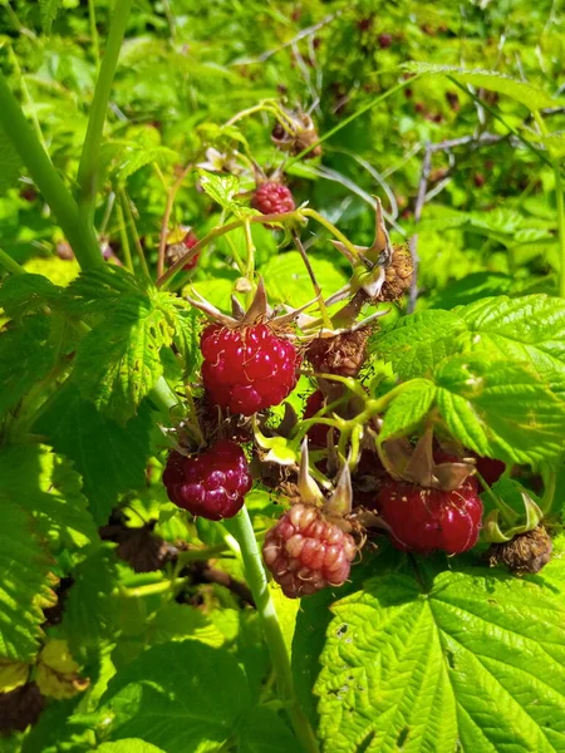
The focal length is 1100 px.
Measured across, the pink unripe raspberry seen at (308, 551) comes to 0.014 metres.
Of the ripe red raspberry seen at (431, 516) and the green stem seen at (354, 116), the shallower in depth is the ripe red raspberry.
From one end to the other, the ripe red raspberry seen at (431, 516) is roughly 0.017 metres.
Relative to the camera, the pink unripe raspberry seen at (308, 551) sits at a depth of 0.168 metres.
